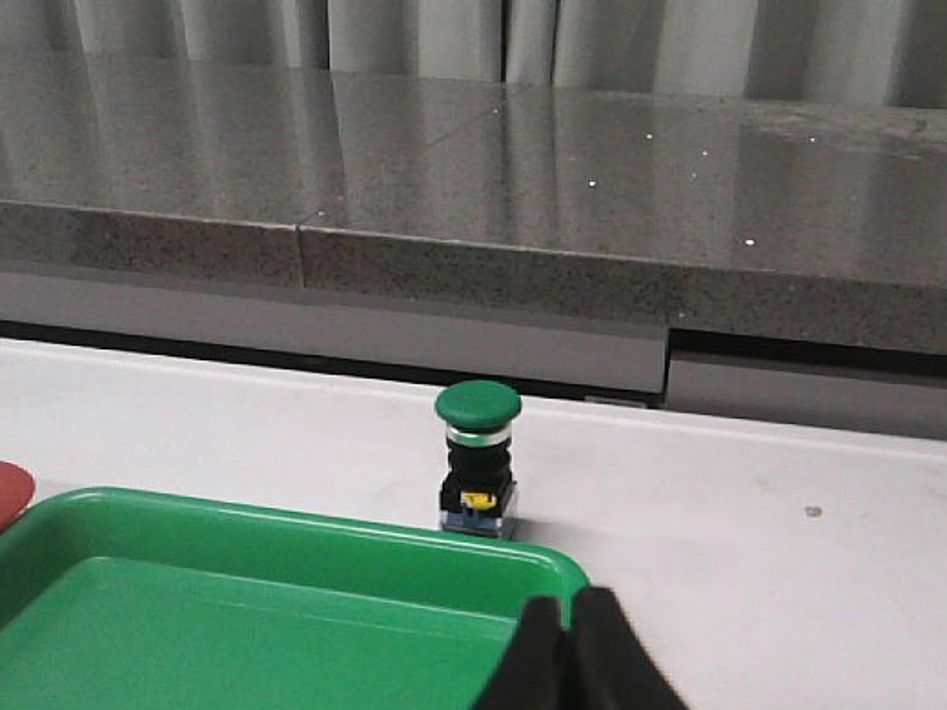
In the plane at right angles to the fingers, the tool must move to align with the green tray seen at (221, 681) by 134mm to the left and 145mm down.
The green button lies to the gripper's left.
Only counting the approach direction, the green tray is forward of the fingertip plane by 188mm.
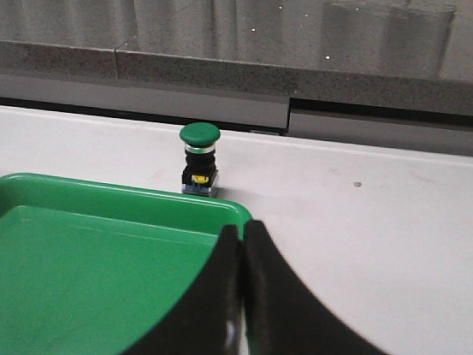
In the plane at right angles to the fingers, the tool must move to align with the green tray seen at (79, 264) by 134mm to the left and 145mm down.
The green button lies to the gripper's left.
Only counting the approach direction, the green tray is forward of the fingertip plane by 188mm.
